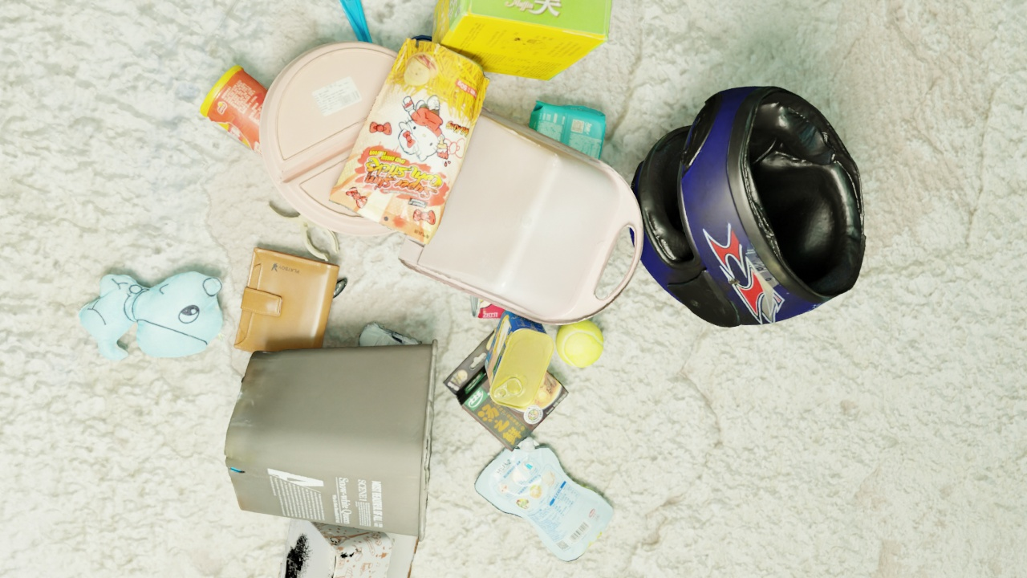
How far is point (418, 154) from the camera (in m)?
0.795
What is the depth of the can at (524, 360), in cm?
90.2
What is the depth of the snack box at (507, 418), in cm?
98.9
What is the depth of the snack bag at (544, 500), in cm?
103.2
